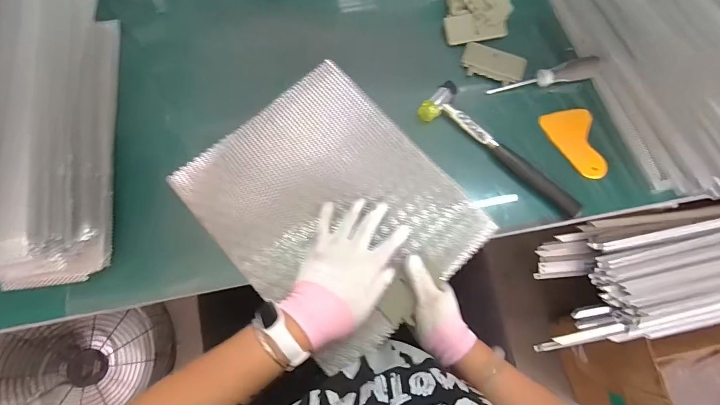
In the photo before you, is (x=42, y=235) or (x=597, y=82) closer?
(x=42, y=235)

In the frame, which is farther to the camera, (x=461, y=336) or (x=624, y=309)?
(x=624, y=309)

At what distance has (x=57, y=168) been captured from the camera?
1.282 feet

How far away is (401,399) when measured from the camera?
302 mm

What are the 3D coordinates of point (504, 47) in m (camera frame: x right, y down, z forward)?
(0.269, -0.289, 0.683)

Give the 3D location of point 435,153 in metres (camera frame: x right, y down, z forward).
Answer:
(0.109, -0.071, 0.529)

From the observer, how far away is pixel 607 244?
62.9 cm

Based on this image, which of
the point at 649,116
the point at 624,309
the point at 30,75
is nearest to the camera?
the point at 30,75

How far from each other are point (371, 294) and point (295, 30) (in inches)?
21.70

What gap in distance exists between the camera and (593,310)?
25.24 inches

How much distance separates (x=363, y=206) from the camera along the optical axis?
0.454 meters

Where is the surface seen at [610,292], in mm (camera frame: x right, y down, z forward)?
(413, 149, 604)

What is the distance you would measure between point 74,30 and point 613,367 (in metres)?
1.106

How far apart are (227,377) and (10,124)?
12.83 inches

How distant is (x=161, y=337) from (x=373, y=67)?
2.994 feet

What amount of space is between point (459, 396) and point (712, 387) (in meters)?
0.893

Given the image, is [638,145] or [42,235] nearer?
[42,235]

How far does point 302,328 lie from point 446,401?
160mm

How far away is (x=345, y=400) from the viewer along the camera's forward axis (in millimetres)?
318

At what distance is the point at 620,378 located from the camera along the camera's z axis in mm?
761

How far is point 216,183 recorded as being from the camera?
0.477 m

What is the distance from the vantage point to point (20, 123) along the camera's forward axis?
36.3 centimetres

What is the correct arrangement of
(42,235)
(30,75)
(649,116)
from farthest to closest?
(649,116)
(30,75)
(42,235)
